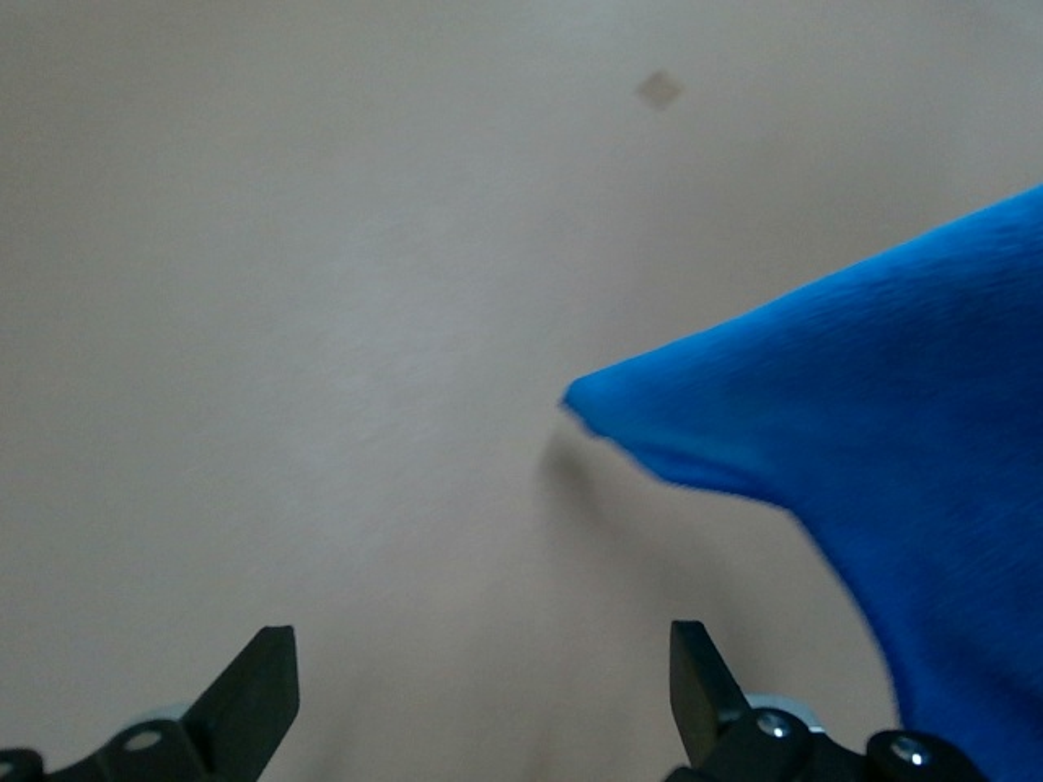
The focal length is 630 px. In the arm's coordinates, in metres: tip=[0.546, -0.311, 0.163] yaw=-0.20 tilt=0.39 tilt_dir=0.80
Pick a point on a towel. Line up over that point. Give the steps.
Towel: at (871, 403)
Where the gripper would land: (436, 596)
Offset right in the image: about 0.108 m
Offset up in the image: about 0.061 m
Image right, in the arm's axes = (cos(yaw), sin(yaw)) = (cos(-0.20), sin(-0.20)) = (0.980, -0.199)
Image up, in the arm's axes = (-sin(yaw), cos(yaw)) = (0.199, 0.980)
Move = offset right * image right + offset up * image up = 0.108 * (0.980, -0.199) + 0.061 * (0.199, 0.980) = (0.118, 0.038) m
Goal = tip + move = (0.546, -0.311) + (0.118, 0.038) = (0.664, -0.273) m
Length of the move = sqrt(0.118^2 + 0.038^2) = 0.124 m
Lined up before moving (within 0.02 m)? 0.124 >= 0.02, so no
